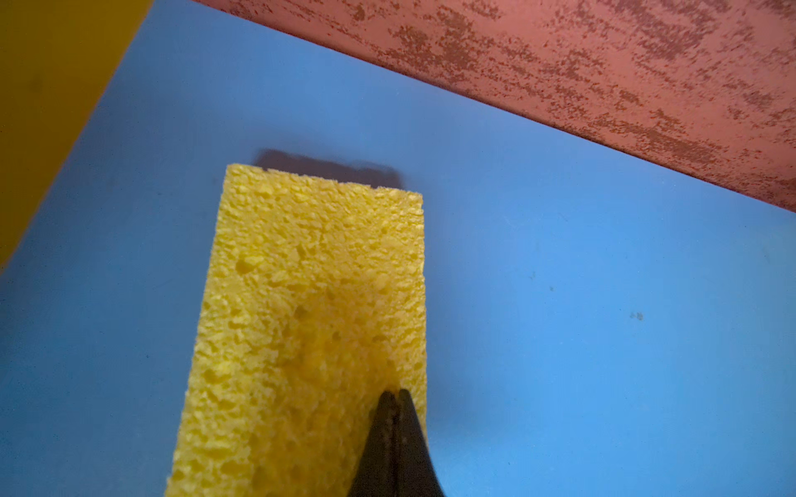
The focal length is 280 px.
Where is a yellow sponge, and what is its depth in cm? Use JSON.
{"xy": [310, 301], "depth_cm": 9.3}
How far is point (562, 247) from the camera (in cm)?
15.3
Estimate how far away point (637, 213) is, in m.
0.180
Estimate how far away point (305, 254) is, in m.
0.097
